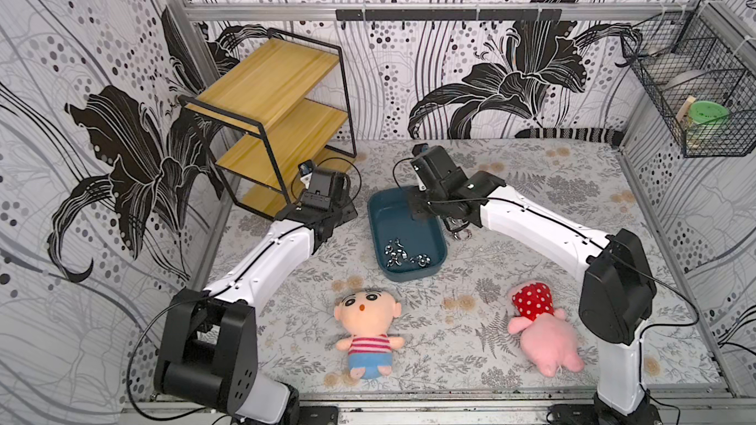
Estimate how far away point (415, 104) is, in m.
1.181
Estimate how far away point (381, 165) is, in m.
1.179
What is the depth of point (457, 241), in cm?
100.9
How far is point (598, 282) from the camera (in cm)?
47.6
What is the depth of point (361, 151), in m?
1.200
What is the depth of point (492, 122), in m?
1.231
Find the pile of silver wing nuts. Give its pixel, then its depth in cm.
(395, 255), 97.9 cm
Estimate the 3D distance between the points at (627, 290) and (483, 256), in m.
0.445
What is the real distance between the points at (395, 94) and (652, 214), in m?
0.796
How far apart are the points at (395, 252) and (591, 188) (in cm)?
58.0
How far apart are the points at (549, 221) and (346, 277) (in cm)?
55.6
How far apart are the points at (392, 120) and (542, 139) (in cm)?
46.9
